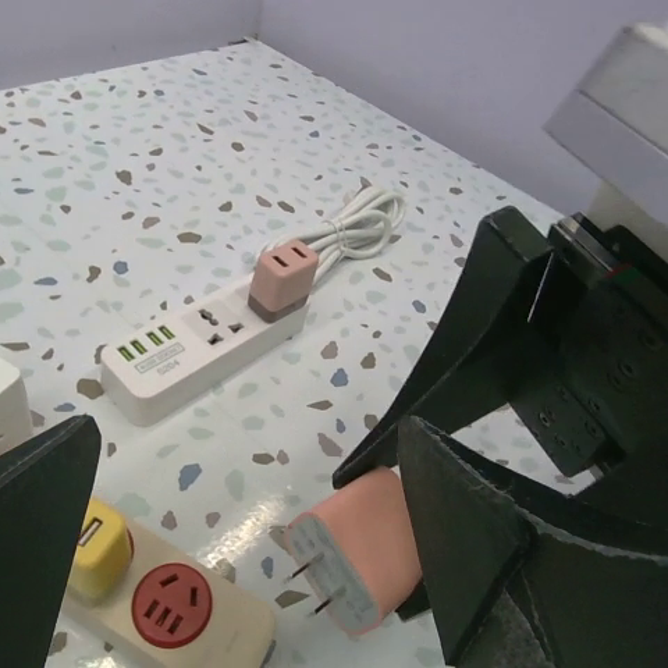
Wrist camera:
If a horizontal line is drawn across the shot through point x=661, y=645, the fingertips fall above it.
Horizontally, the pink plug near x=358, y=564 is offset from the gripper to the right.
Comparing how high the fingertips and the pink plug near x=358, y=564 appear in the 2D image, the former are higher.
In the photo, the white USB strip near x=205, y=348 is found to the left of the gripper.
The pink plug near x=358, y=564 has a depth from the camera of 17.2 centimetres.
